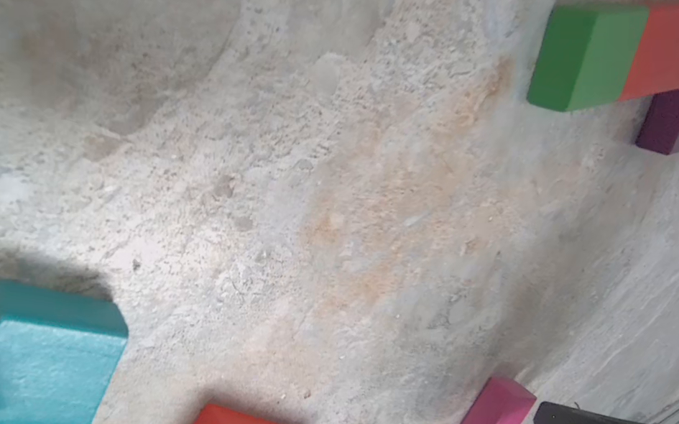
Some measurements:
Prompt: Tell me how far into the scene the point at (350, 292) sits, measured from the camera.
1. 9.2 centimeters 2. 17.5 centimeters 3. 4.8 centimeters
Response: 2

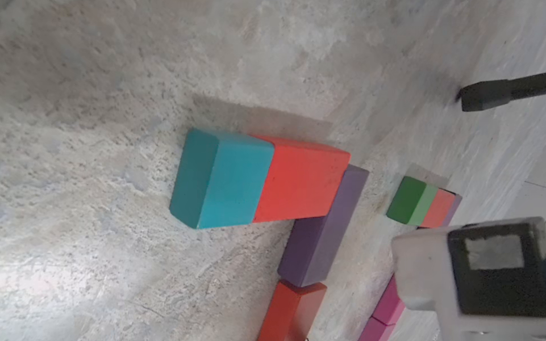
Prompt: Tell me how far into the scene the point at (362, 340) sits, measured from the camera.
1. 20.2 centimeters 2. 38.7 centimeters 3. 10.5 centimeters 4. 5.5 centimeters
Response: 2

